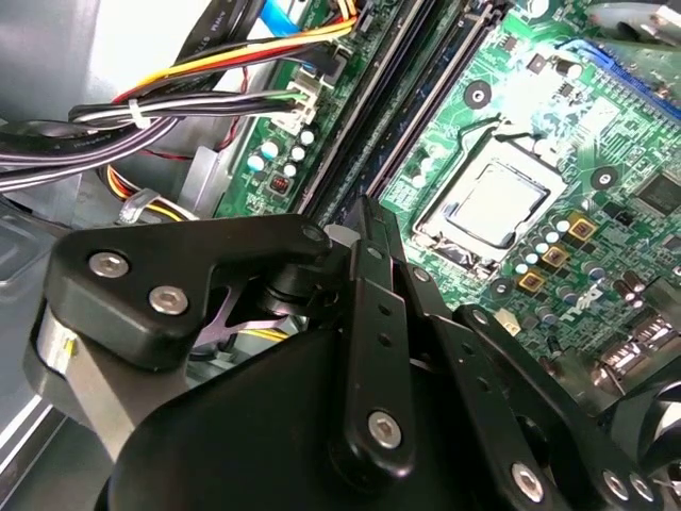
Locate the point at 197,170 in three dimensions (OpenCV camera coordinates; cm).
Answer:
(-7.3, -4.2, 21.6)

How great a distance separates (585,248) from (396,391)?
0.193 metres

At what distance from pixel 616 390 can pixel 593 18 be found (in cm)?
19.9

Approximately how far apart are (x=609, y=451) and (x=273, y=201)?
0.172 meters

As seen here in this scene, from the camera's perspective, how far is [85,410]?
7.1 cm

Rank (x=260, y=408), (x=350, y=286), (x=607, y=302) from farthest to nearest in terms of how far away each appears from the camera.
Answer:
(x=607, y=302) → (x=350, y=286) → (x=260, y=408)

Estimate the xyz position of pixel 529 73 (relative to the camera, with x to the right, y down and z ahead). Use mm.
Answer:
(81, -76, 178)

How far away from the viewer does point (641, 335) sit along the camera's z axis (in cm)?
23.9

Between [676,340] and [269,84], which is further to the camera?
[676,340]

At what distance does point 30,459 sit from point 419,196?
0.676 feet

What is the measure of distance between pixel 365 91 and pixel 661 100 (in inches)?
4.68

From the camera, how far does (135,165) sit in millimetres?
226

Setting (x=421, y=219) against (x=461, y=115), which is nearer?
(x=461, y=115)

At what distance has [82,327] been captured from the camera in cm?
7.0

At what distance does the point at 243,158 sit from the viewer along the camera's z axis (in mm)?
207

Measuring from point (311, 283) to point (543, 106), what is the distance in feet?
0.466

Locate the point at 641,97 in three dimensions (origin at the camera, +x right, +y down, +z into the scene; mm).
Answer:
(130, -67, 179)

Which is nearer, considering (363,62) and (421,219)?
(363,62)

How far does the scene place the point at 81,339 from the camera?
0.070m

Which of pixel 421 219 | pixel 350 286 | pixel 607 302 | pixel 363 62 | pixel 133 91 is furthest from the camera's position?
pixel 607 302

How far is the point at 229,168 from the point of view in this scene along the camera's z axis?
218 mm

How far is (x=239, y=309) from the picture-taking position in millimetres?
107

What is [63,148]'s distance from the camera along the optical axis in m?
0.140
